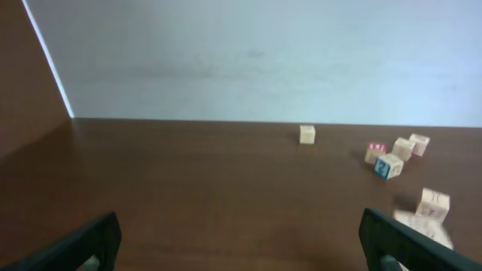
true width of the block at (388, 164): 1.8in
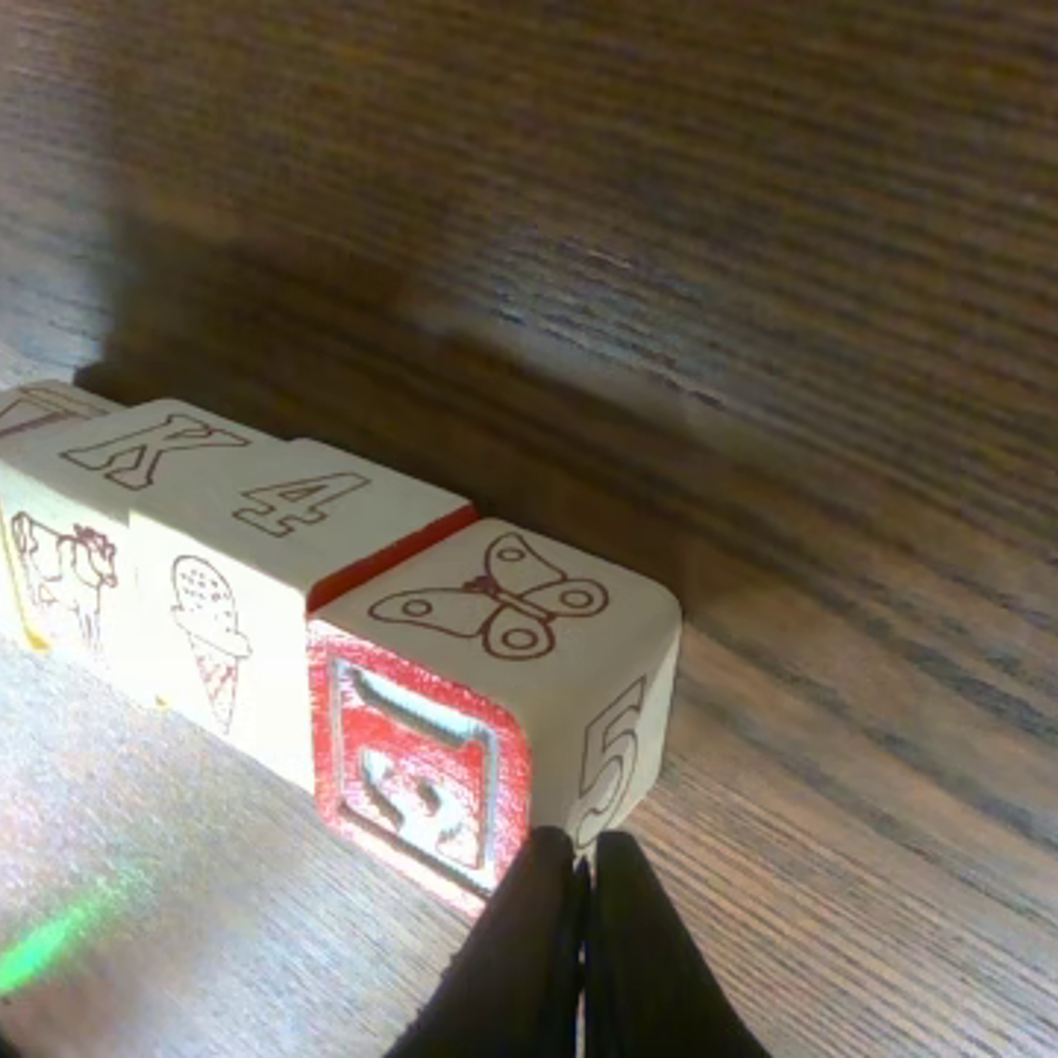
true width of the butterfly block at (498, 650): 1.8in
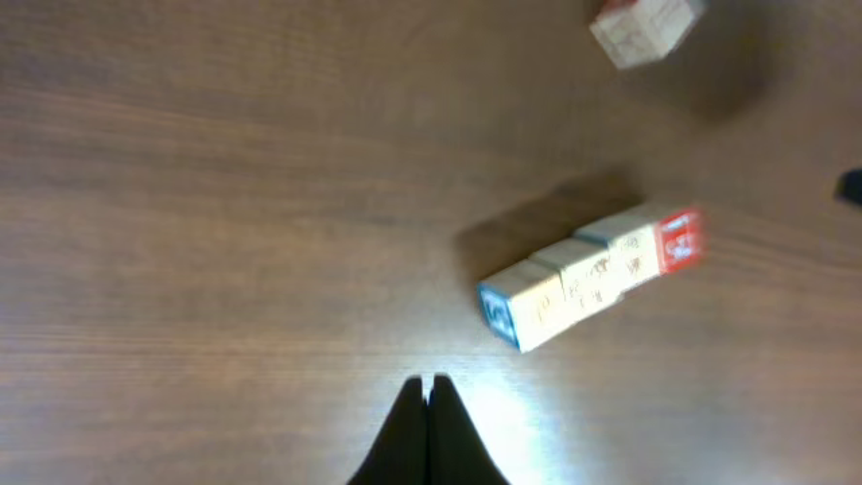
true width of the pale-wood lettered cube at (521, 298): 1.6in
